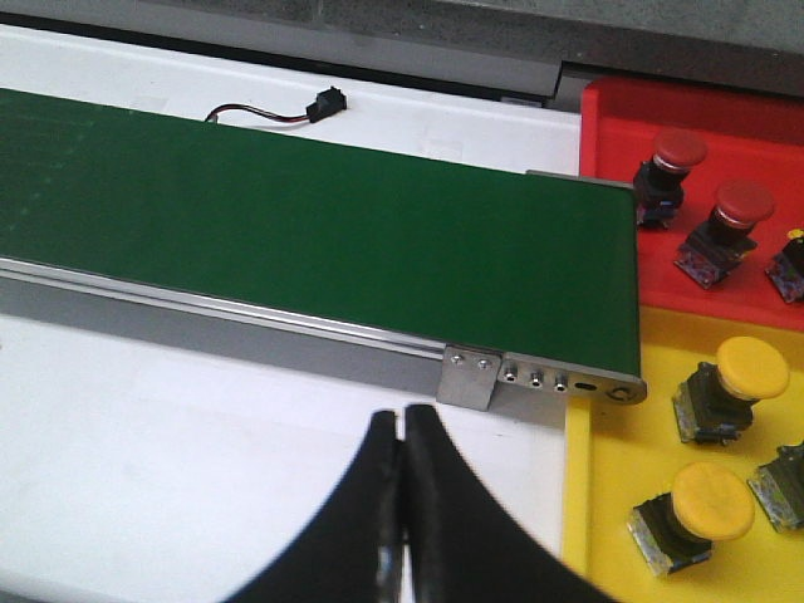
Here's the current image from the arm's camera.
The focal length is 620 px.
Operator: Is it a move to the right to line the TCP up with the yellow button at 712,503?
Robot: yes
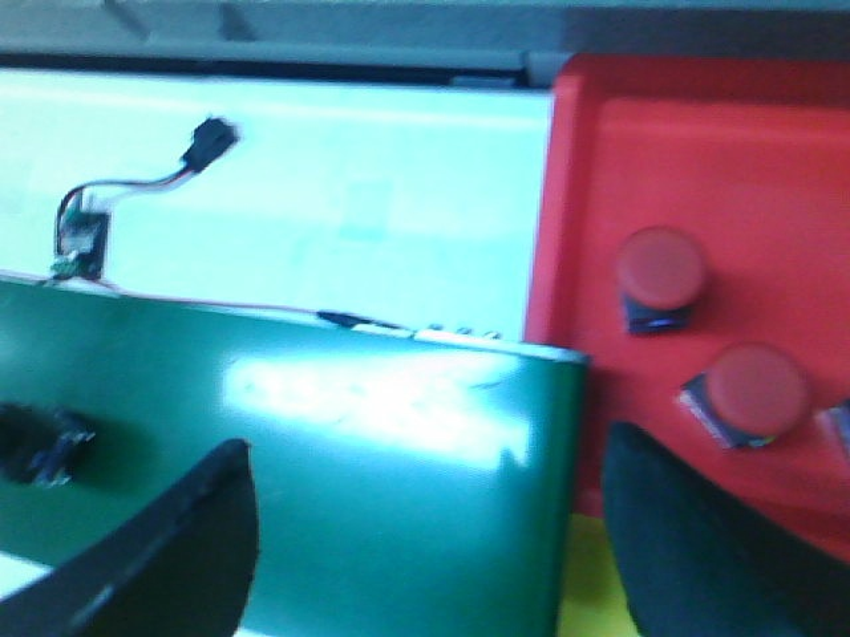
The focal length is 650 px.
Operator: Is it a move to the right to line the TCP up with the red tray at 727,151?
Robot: yes
